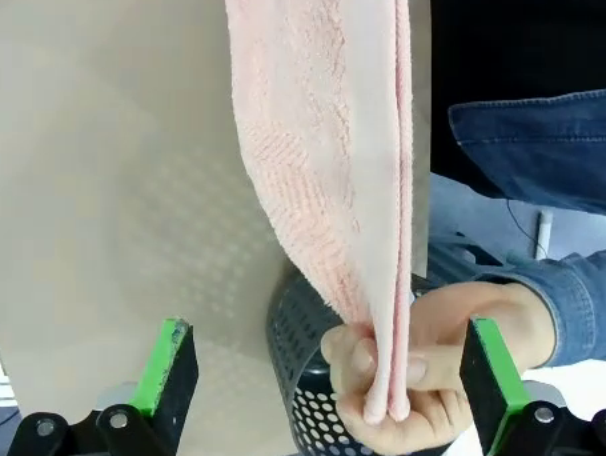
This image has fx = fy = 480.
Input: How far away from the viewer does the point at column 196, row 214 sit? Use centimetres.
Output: 55.8 cm.
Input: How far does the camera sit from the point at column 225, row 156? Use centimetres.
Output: 55.1 cm.
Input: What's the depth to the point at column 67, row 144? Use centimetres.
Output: 48.9 cm.
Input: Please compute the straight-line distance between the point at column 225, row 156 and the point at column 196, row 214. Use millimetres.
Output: 76 mm.
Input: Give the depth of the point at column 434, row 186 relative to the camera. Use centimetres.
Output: 173.4 cm.
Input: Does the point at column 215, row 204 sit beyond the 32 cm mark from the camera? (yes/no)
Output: Yes.
